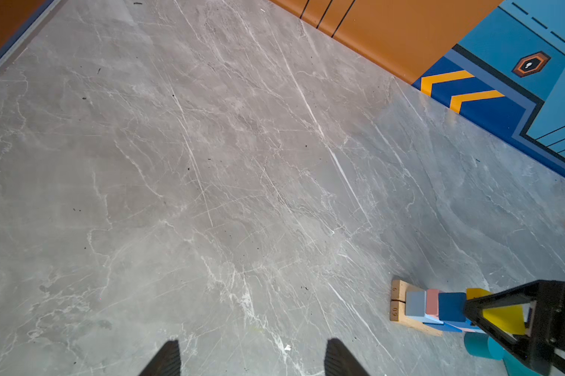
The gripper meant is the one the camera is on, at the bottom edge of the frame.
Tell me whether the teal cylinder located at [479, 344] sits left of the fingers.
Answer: no
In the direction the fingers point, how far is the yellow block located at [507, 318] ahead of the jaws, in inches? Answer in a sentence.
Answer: For the fingertips to be even with the yellow block located at [507, 318], the arm must advance 4.7 inches.
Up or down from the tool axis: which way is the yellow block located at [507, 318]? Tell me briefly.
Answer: Move down.
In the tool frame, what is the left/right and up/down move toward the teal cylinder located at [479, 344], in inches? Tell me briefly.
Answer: You'd move 12.5 inches to the right and 8.8 inches down.
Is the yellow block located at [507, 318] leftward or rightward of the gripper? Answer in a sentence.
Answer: Relative to the end effector, the yellow block located at [507, 318] falls on the right.
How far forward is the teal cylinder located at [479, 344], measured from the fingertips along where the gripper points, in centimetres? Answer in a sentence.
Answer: The forward offset of the teal cylinder located at [479, 344] from the gripper's fingertips along the tool axis is 16.7 centimetres.
